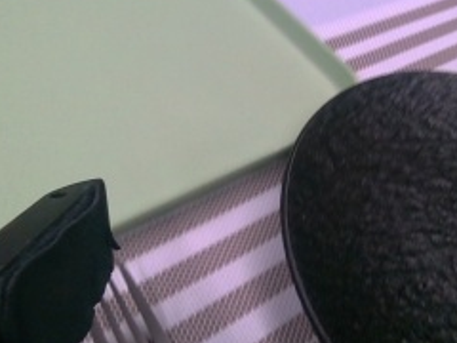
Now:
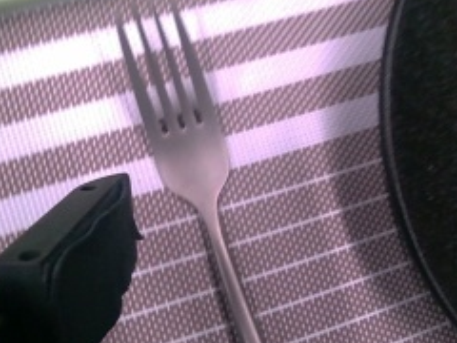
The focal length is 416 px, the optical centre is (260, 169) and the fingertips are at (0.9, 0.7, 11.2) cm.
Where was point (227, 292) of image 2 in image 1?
out of view
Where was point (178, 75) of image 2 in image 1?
[129, 315]
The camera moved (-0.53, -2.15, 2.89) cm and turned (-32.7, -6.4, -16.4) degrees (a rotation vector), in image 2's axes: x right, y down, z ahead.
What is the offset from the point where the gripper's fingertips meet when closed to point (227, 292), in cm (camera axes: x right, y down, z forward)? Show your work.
In image 1: out of view, so can't triangulate
Depth: about 13.9 cm
Right of the camera = (x - centre x) * depth / focal length = (227 - 260) * 13.9 / 416 = -1.1 cm
Down from the camera = (y - centre y) * depth / focal length = (292 - 169) * 13.9 / 416 = 4.1 cm
From the fingertips = (right, down, depth) - fingertips = (-1.1, 4.1, 13.9) - (0.9, 0.7, 11.2) = (-2.0, 3.4, 2.7) cm
Would closing now pinch that exact spot? no
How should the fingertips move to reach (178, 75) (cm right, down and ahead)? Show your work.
In image 1: (129, 315)
Lens distortion: small
Without the rotation = (129, 315) rotated by (32.7, 6.4, 16.4) degrees = (180, 37)
Shift in y = 37 - 75 = -38 px
Pixels from centre = 37 - 169 = -132 px
Depth = (focal length * move down - pixels from centre * move ahead) / shift = (416 * (-2.15) - (-132) * 2.89) / (-38) = (-894.4 - (-381.48)) / (-38) = -512.92 / (-38) = 13.5 cm
Right of the camera = (x - centre x) * depth / focal length = (178 - 260) * 13.5 / 416 = -2.7 cm
Down from the camera = (y - centre y) * depth / focal length = (75 - 169) * 13.5 / 416 = -3.1 cm
From the fingertips = (right, down, depth) - fingertips = (-2.7, -3.1, 13.5) - (0.9, 0.7, 11.2) = (-3.6, -3.8, 2.3) cm
Would closing now pinch that exact spot? no
